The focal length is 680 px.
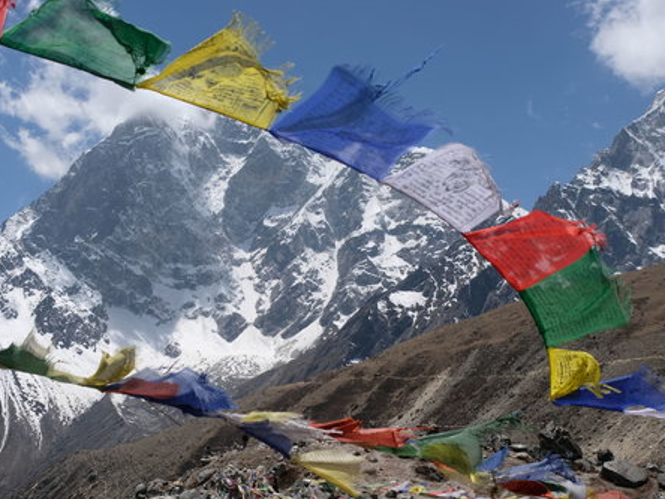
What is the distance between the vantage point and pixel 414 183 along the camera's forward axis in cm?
631

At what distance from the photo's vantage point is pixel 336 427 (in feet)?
20.9

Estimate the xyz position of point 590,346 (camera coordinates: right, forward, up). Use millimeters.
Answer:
(19676, 53234, -7500)

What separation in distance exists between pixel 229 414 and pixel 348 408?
197 feet

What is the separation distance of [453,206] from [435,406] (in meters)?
54.6

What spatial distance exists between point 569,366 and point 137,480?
2257 inches

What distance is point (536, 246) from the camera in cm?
692

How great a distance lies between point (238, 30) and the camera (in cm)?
565

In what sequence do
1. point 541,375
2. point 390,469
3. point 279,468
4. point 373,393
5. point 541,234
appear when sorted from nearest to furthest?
point 541,234 → point 279,468 → point 390,469 → point 541,375 → point 373,393

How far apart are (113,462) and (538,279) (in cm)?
6932

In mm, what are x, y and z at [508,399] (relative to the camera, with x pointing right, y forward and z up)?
(13376, 52442, -11474)

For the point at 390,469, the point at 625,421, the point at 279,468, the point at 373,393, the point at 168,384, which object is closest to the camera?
the point at 168,384

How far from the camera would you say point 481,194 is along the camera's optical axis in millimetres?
6468

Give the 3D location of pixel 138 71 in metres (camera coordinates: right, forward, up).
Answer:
(-1.52, 5.25, 1.39)

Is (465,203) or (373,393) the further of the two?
(373,393)

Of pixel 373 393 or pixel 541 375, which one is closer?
pixel 541 375

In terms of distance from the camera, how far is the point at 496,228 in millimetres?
6800

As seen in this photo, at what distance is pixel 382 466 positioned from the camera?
26676 millimetres

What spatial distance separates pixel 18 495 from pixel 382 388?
40808mm

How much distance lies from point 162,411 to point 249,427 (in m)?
0.79

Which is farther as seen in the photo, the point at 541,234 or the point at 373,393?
the point at 373,393

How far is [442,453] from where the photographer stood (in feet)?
21.9

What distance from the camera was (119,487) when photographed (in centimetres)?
5836
